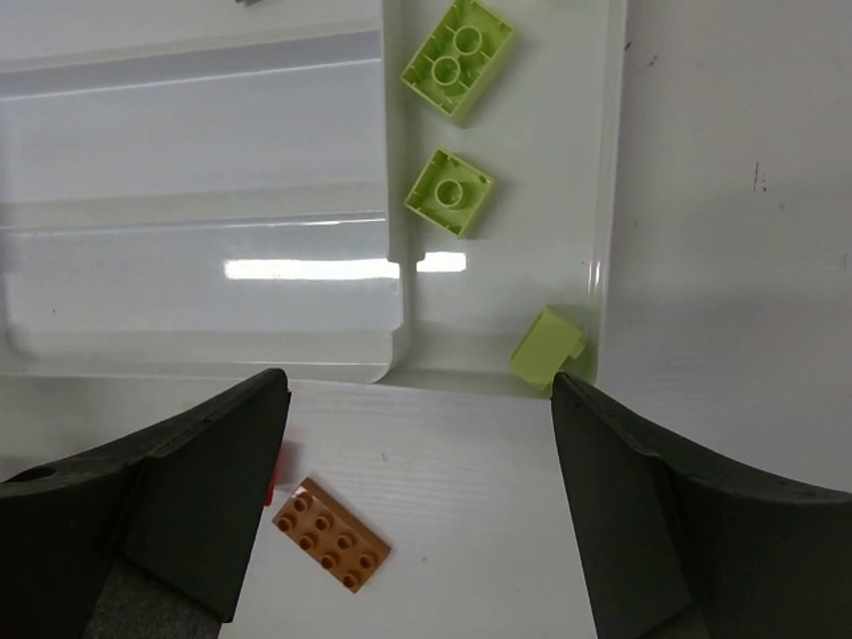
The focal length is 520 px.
The along-axis distance from the fingertips to the orange-brown brick at (312, 518) works out to 20 millimetres.
The side offset from the fingertips to the orange-brown brick at (312, 518) works out to 65 millimetres to the left.
Centering the tool tip on the bright green brick at (457, 63) calls for a sideways translation of 14 millimetres to the right.
